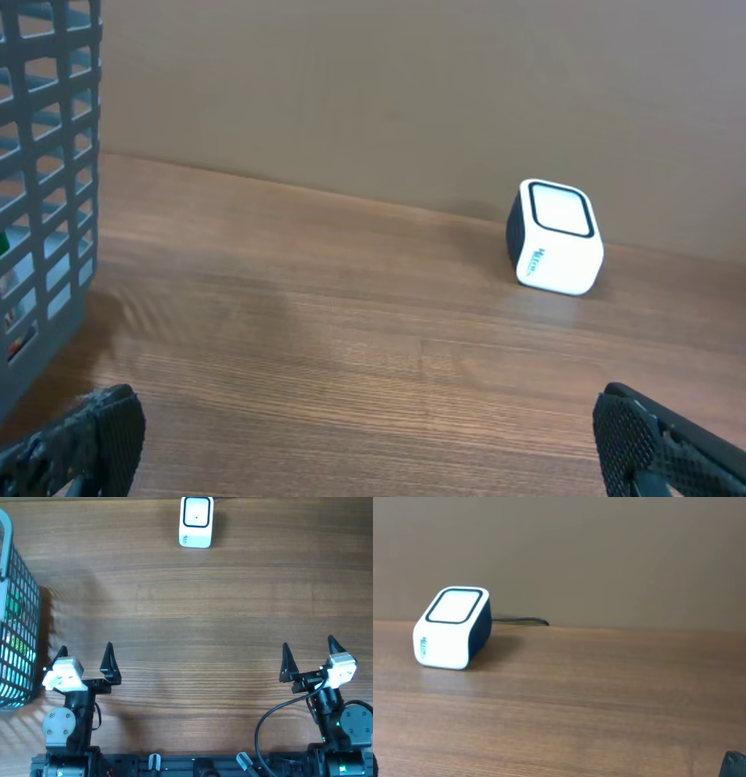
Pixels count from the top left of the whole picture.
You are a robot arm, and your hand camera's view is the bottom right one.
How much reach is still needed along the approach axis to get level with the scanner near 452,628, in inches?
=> 15.2
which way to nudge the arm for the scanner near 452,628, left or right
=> left
